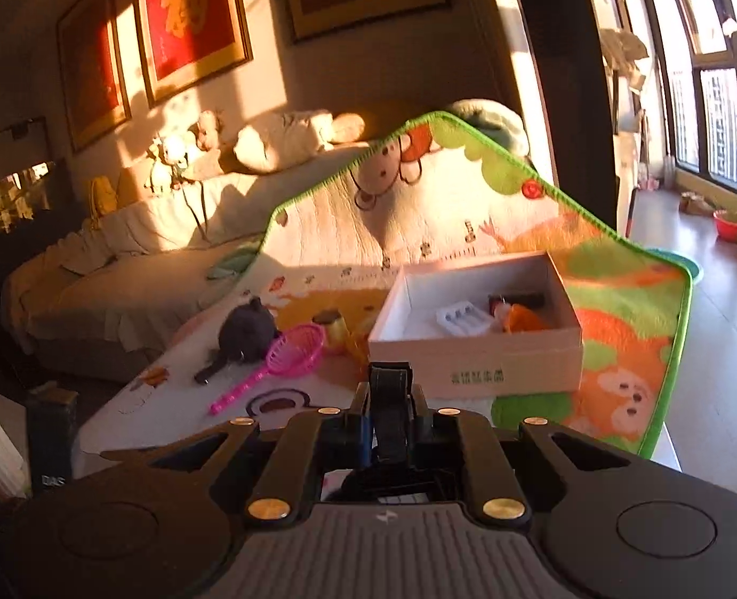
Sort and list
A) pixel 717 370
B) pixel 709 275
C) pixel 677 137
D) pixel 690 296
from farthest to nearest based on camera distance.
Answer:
pixel 677 137
pixel 709 275
pixel 717 370
pixel 690 296

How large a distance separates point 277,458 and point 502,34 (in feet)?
3.761

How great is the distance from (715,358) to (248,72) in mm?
2227

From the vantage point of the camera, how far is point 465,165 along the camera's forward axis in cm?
73.3

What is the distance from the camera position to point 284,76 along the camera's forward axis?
155.1cm

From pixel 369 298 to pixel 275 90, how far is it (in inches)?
56.01

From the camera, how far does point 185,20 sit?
1.496 m

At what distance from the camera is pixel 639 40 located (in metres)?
1.090

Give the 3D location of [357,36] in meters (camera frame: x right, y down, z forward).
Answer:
(-0.058, -1.086, 1.387)

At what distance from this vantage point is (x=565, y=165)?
112.4 cm

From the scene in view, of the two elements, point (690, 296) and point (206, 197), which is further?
point (206, 197)

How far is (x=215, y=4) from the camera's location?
1431mm

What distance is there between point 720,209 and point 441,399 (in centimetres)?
287.3

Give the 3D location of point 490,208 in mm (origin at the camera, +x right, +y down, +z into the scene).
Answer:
(237, -178, 739)

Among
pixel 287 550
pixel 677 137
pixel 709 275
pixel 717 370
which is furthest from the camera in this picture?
pixel 677 137

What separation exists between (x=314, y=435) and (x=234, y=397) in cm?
38.7

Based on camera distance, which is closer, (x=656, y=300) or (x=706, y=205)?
(x=656, y=300)

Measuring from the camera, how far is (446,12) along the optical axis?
1.243 metres

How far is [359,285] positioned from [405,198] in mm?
209

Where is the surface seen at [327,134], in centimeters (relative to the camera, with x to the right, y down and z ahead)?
(-15.6, -60.5, 136.8)

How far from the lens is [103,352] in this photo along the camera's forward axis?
4.385 ft

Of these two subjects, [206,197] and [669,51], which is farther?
[669,51]

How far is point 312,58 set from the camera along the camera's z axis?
1.483 meters
